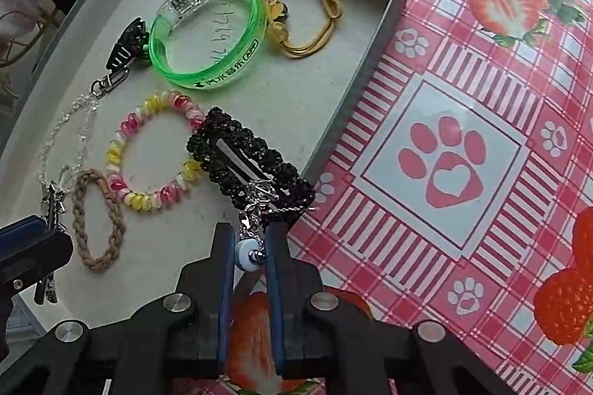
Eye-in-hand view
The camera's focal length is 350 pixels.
**Question:** is a 5.2 cm opening between the fingers wide enough for the black beaded hair clip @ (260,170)?
A) Yes
B) No
**Answer:** A

**Question:** Relative to the photo, should the tray @ (299,105) be pushed down or up so it arrives at the black beaded hair clip?
A) down
B) up
**Answer:** A

